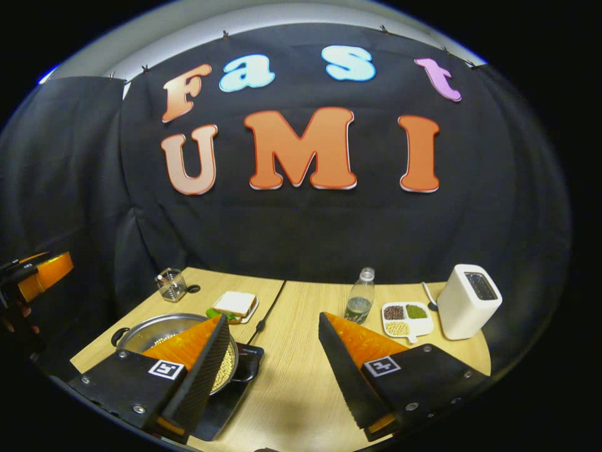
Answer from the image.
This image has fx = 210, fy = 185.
**Question:** Estimate depth: the surface at (424, 209). Give it in metres. A rough figure will do. Number only.
**Answer:** 0.51

**Question:** farther from camera: the surface at (392, 178) than the surface at (130, 367)?
**Answer:** yep

**Question:** Identify the one closer to the camera: the surface at (277, 279) or the surface at (302, 196).
**Answer:** surface at (302, 196)

**Question:** Please determine how far apart the surface at (424, 209) and the surface at (374, 157) are. Give it in metres. A rough figure will do. Number only.
**Answer:** 0.21

**Question:** What's the camera's distance to the surface at (374, 157)? Give it in metres. A rough figure will do. Number only.
**Answer:** 0.48

**Question:** depth from camera for the surface at (410, 365)
Give it in metres. A rough figure will do. Number only.
**Answer:** 0.07

